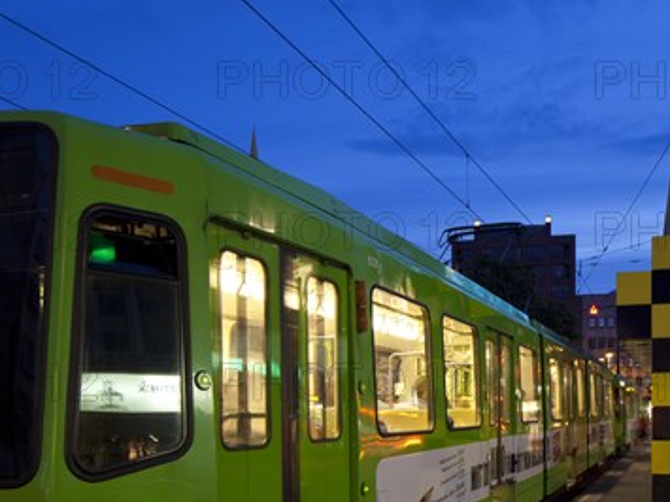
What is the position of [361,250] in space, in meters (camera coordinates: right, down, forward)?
(0.19, 0.00, 6.17)

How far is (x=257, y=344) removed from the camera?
15.5ft

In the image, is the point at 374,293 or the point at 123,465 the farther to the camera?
the point at 374,293

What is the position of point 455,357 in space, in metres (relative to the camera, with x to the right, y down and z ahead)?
(1.12, 0.99, 8.19)

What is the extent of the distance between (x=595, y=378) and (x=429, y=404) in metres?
13.4

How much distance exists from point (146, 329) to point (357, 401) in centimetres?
215

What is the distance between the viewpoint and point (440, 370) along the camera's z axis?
25.1 feet

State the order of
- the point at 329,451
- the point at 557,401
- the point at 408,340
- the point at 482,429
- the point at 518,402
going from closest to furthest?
1. the point at 329,451
2. the point at 408,340
3. the point at 482,429
4. the point at 518,402
5. the point at 557,401

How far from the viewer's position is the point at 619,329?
13.6 m

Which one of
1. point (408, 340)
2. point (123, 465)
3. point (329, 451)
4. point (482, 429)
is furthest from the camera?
point (482, 429)

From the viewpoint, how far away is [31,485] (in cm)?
350

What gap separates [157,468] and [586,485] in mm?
15979

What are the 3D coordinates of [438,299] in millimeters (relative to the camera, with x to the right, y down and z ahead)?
(926, 430, 7895)

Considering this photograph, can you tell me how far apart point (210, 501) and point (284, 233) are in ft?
5.36

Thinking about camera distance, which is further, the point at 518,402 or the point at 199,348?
the point at 518,402

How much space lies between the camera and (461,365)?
328 inches

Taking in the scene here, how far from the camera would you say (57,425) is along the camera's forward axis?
11.7ft

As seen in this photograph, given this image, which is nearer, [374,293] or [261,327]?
[261,327]

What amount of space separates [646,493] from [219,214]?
13.0 metres

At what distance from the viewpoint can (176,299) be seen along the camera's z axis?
4.12 metres

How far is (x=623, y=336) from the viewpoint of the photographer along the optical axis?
45.0 feet

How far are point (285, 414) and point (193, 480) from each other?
96cm

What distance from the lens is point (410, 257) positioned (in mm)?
7410
